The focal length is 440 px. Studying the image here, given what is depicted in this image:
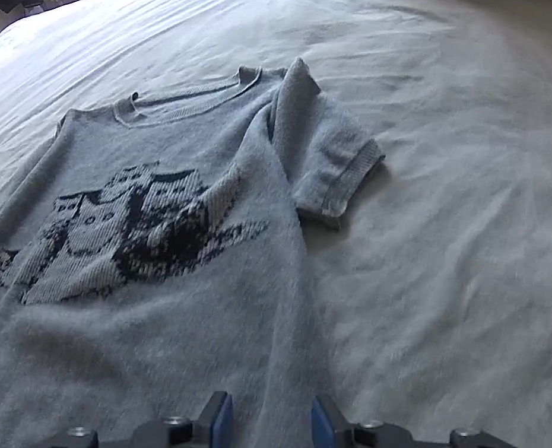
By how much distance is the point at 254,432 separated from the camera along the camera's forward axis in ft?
0.702

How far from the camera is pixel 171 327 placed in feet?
0.909

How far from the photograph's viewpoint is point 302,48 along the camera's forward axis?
553mm

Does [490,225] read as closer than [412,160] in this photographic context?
Yes

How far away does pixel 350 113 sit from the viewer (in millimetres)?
418

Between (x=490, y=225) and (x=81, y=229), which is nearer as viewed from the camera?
(x=490, y=225)

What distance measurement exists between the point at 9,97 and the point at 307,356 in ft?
2.921

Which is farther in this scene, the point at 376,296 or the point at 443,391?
the point at 376,296

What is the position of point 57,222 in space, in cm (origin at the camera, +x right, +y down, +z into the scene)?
(-21.7, -0.7, 40.3)

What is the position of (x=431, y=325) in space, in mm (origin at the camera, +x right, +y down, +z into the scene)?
(91, 57, 242)

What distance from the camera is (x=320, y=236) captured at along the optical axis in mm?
309

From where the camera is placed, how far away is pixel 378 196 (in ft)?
1.082

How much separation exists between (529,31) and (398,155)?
0.335 metres

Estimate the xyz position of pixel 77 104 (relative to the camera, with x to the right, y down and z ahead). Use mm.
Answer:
(-307, -198, 628)

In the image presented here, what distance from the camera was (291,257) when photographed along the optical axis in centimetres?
28.4

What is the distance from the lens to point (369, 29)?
0.554 meters

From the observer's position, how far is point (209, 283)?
0.971 feet

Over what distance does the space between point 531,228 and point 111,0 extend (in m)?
1.407

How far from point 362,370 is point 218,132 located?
11.53 inches

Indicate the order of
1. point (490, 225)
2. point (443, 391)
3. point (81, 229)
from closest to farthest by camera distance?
point (443, 391)
point (490, 225)
point (81, 229)

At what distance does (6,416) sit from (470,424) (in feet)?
1.015

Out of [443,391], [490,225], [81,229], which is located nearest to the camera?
[443,391]

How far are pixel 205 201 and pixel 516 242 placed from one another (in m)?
0.230
